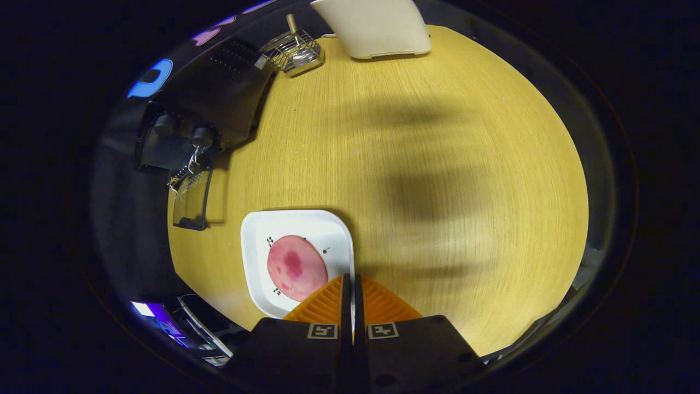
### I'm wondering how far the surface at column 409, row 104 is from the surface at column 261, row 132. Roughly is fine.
22 centimetres.

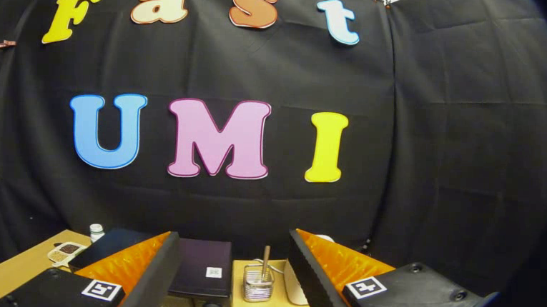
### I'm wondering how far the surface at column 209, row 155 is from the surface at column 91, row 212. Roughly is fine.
58 centimetres.

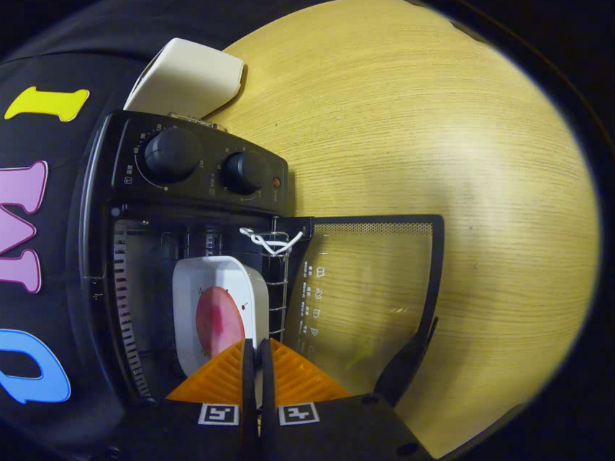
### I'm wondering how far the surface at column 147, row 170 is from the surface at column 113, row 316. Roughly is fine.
10 centimetres.

